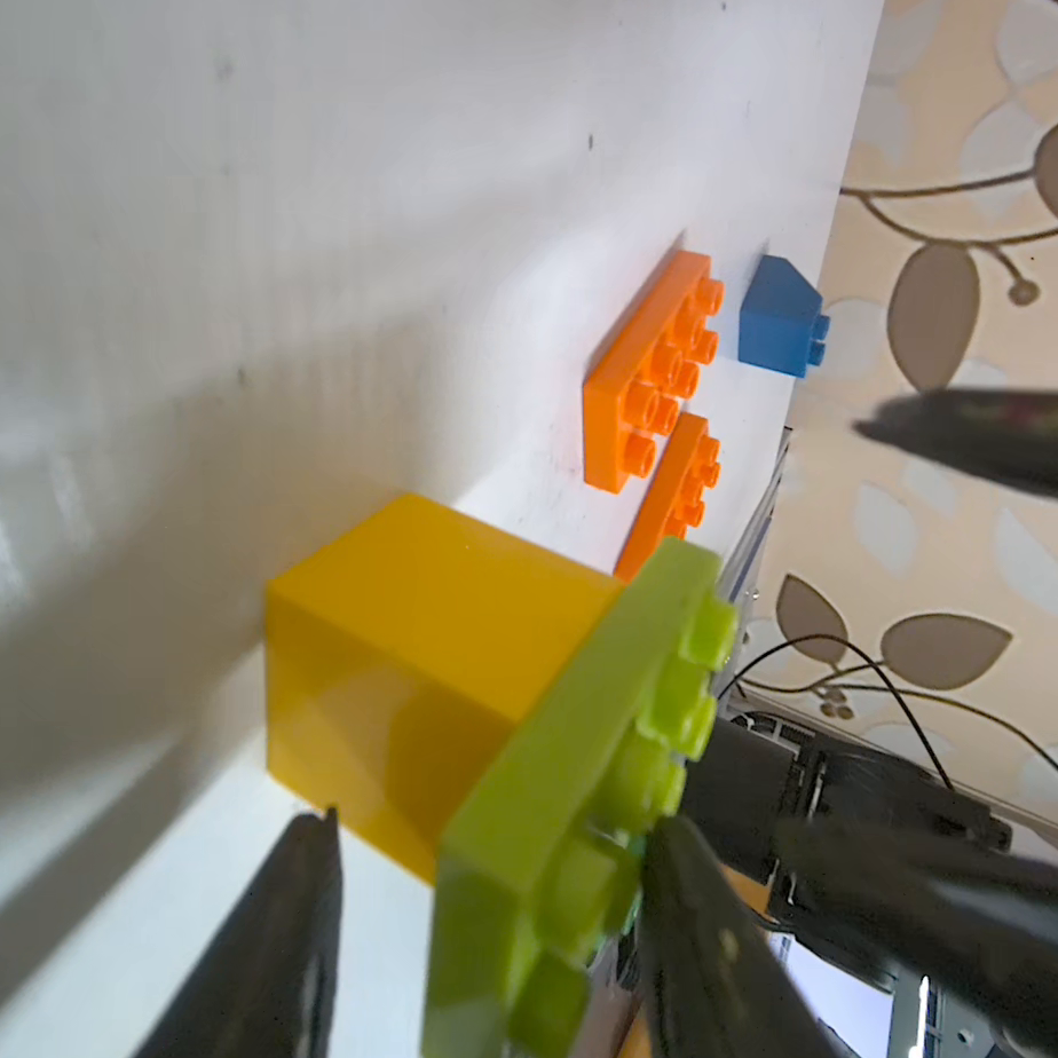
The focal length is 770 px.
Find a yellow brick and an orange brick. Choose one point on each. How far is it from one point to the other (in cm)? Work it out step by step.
Yellow brick: pixel (429, 621), depth ≈ 9.6 cm
Orange brick: pixel (644, 378), depth ≈ 18.8 cm
Difference in the image plane ≈ 5.6 cm
Depth difference = 18.8 - 9.6 = 9.2 cm
Distance = √(difference in the image plane² + depth difference²) = √(5.6² + 9.2²) = 10.8 cm
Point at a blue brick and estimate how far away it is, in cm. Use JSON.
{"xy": [781, 312], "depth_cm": 30.9}
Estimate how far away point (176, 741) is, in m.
0.091
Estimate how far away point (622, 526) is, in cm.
24.3
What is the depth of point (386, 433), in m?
0.112
